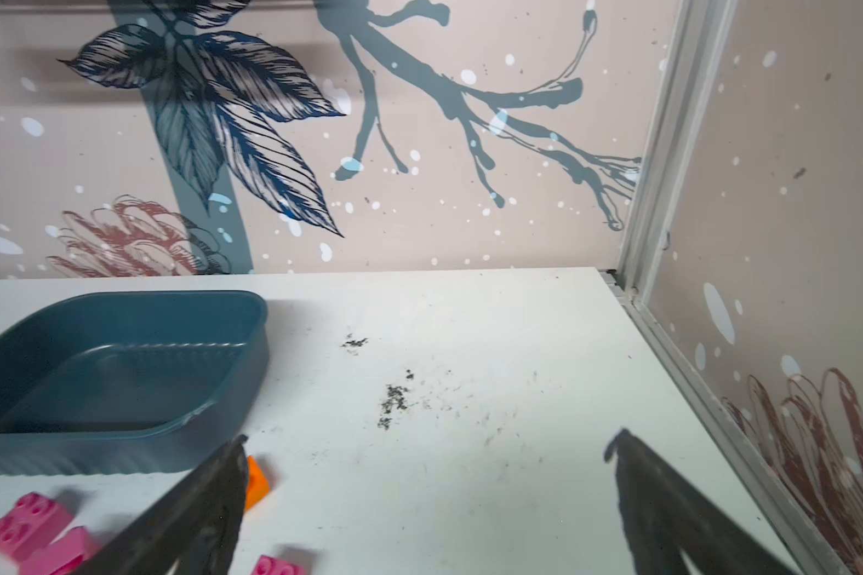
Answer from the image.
The left/right gap between the gripper fingers and the pink brick at (x=60, y=556) measures 9 inches left.
The left/right gap between the gripper fingers and the pink square lego at (x=24, y=531) measures 11 inches left.
Seen from the hand camera, aiming at the pink brick at (x=60, y=556) calls for a shift down.
